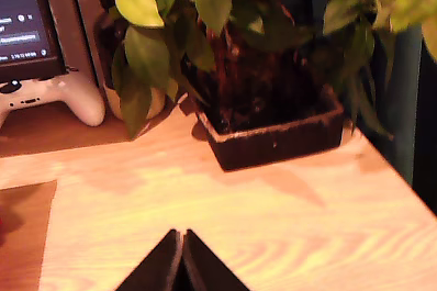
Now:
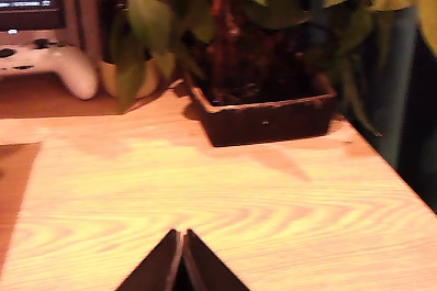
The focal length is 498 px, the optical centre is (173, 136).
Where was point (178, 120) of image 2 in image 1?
[188, 142]
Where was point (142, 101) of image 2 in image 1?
[151, 122]
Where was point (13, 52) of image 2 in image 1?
[19, 86]
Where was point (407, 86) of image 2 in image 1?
[419, 76]
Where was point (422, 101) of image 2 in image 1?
[435, 89]
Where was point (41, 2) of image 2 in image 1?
[38, 52]
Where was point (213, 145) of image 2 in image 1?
[224, 170]
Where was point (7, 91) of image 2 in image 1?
[17, 123]
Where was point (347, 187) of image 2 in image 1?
[361, 209]
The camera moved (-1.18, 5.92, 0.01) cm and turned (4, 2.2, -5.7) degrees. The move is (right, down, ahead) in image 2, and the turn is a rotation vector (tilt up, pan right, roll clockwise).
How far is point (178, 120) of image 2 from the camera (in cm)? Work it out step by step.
Same point in image 1: (188, 142)
Lens distortion: small
With the camera's turn undone = (188, 142) rotated by (-4, -2.2, 5.7) degrees = (167, 177)
Disparity in y = 177 − 120 = 57 px
Pixels from centre = 177 − 136 = 41 px
Depth = (focal length × move down − pixels from centre × move ahead) / disparity = (498 × 5.92 − 41 × 0.01) / 57 = (2948.16 − 0.41) / 57 = 2947.75 / 57 = 51.7 cm
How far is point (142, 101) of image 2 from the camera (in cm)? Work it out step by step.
Same point in image 1: (151, 122)
Lens distortion: small
With the camera's turn undone = (151, 122) rotated by (-4, -2.2, 5.7) degrees = (132, 154)
Disparity in y = 154 − 101 = 53 px
Pixels from centre = 154 − 136 = 18 px
Depth = (focal length × move down − pixels from centre × move ahead) / disparity = (498 × 5.92 − 18 × 0.01) / 53 = (2948.16 − 0.18) / 53 = 2947.98 / 53 = 55.6 cm
